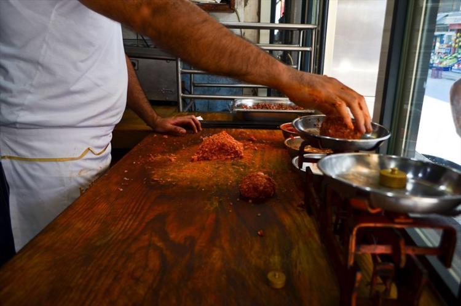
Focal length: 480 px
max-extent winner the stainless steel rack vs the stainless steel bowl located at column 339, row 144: The stainless steel rack.
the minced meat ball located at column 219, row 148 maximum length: 0.16 meters.
